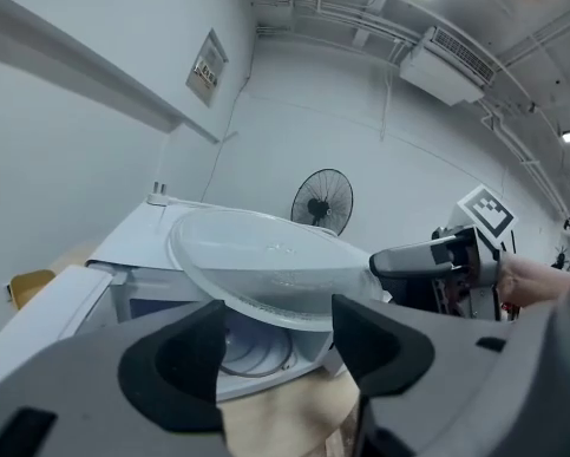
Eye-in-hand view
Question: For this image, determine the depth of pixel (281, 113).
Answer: About 1712 millimetres.

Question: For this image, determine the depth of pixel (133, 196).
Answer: About 1005 millimetres.

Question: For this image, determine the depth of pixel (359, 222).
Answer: About 1912 millimetres.

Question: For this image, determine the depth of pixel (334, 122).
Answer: About 1718 millimetres.

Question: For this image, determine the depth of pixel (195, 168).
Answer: About 1510 millimetres.

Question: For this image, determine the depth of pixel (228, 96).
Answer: About 1496 millimetres.

